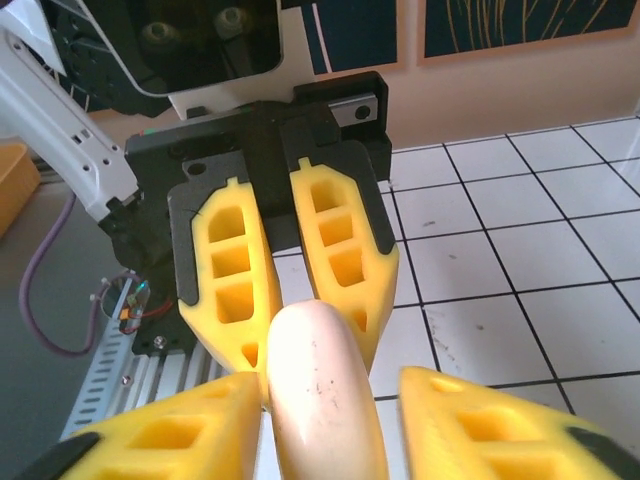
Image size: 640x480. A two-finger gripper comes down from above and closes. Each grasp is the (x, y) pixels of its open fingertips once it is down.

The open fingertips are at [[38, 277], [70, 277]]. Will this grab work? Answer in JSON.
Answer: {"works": true}

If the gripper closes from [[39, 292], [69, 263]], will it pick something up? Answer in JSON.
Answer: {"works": false, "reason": "too_narrow"}

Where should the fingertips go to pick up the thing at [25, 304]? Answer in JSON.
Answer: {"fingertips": [[50, 264], [75, 263]]}

